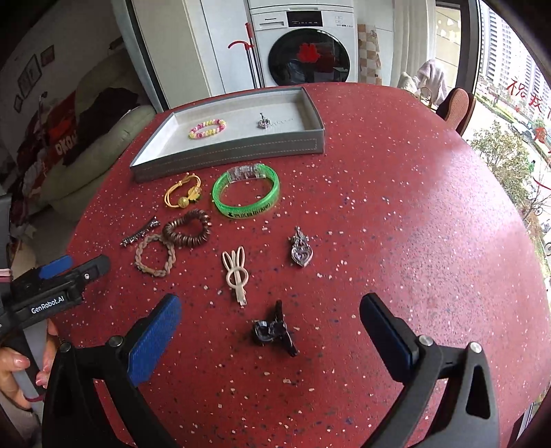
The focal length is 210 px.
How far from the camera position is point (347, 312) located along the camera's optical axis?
0.147m

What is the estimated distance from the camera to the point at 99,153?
0.754 metres

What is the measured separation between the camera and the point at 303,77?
40.46 inches

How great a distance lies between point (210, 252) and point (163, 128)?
0.327 meters

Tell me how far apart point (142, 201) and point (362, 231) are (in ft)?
0.945

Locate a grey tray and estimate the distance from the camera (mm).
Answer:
(234, 152), 258 mm

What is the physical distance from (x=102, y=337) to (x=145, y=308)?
0.074 m

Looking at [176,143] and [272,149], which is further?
[176,143]

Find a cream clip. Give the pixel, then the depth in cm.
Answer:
[235,271], 17.7 cm

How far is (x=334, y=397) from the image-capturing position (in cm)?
11.2

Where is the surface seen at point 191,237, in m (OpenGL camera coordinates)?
(-0.077, -0.003, -0.198)

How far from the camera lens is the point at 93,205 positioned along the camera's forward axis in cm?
30.4

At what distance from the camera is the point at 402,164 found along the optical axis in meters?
0.231

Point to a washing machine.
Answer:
(303,45)

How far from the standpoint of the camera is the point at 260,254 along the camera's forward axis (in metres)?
0.188

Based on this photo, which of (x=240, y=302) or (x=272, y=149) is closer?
(x=240, y=302)

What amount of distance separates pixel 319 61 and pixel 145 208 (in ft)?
4.254

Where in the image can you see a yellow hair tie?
(183, 195)

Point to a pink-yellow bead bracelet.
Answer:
[207,128]

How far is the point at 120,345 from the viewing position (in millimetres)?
59

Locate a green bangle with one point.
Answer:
[245,196]

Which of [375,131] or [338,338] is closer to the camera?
[338,338]

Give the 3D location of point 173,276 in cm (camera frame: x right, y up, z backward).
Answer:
(-9.4, -4.0, -18.9)
